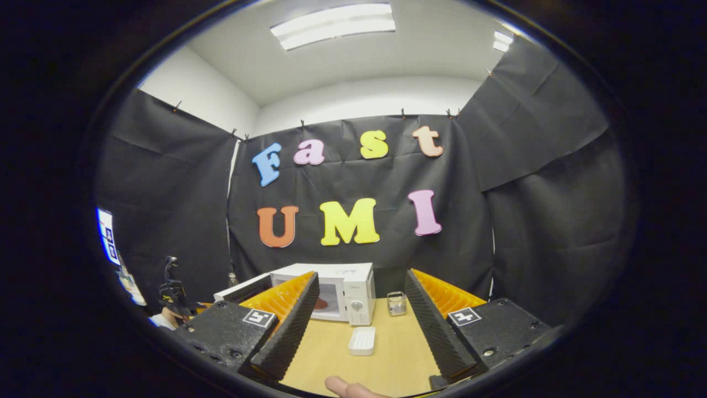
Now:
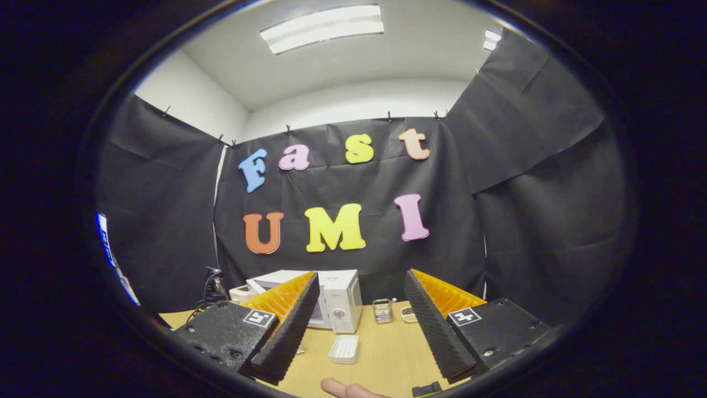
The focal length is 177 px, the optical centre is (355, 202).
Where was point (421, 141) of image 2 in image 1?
[434, 139]
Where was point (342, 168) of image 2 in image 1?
[357, 164]
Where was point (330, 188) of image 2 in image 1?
[345, 183]
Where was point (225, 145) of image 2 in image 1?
[238, 139]
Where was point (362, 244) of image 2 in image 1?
[376, 238]
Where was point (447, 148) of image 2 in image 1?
[459, 146]
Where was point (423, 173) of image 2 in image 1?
[436, 170]
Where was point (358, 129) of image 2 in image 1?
[372, 125]
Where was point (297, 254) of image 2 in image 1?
[312, 247]
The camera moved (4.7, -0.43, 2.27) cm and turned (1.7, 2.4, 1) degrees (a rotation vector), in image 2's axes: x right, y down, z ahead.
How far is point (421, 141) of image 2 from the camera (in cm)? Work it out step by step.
In image 1: (434, 139)
Lens distortion: too large to triangulate
Depth ≈ 113.4 cm
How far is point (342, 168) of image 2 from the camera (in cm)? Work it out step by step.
In image 1: (357, 164)
Lens distortion: small
Corrected for the turn = (357, 164) rotated by (-1.7, -2.4, -1) degrees = (349, 169)
Parallax in x = 349 - 342 = 7 px, too small to triangulate
Depth ≈ 114.4 cm
